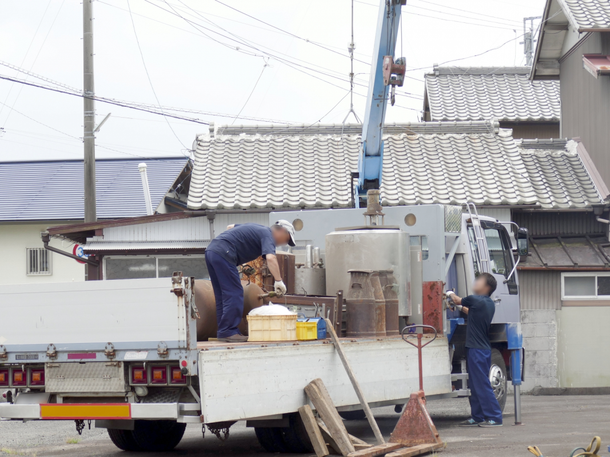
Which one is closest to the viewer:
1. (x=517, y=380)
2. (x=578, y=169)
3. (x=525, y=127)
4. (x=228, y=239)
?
(x=228, y=239)

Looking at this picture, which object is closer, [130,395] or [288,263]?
[130,395]

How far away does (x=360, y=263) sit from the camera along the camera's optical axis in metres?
19.2

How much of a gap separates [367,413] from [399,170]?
1918 cm

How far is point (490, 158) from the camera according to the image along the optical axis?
117 ft

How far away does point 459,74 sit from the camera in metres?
51.9

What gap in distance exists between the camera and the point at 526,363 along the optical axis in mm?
31717

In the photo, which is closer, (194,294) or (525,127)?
(194,294)

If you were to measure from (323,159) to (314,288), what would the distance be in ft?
53.0

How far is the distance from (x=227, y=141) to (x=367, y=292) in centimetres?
1973

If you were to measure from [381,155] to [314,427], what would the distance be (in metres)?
12.1

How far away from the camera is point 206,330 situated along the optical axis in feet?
56.3

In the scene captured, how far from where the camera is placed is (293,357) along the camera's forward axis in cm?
1505

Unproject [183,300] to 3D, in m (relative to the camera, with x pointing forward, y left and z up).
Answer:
(13.47, 0.97, -0.58)

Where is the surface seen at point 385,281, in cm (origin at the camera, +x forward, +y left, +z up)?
(1887, -91, -60)

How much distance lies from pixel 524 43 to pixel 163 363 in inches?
2260

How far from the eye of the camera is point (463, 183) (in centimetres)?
3352

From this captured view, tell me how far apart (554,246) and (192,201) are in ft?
23.9

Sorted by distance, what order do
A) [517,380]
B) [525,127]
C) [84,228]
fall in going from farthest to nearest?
[525,127] > [84,228] > [517,380]

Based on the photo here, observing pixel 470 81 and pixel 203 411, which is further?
pixel 470 81

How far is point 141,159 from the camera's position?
55711 millimetres

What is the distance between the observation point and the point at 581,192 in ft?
113

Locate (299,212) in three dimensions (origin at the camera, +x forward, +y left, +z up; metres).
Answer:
(22.47, 0.07, 0.22)
